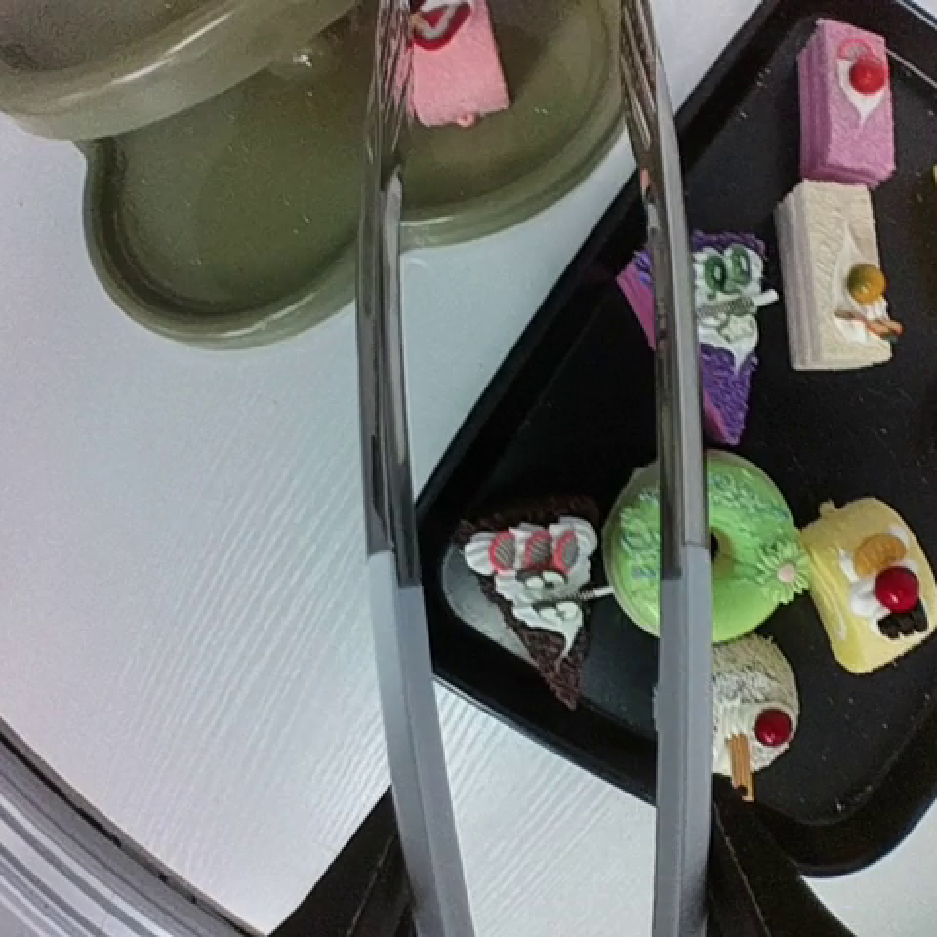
Cutting away the image from the top down, is the green doughnut gone before the pink cake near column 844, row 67?
no
Compared with the green doughnut, does the pink cake have more room between it and the photo's bottom edge?
yes
With col = int(2 * x / width), which index would the pink cake get, column 0 or column 1?
column 1
Suppose the pink cake moved straight down the image without any sideways drift. Would it end up in the left half of the frame?
no
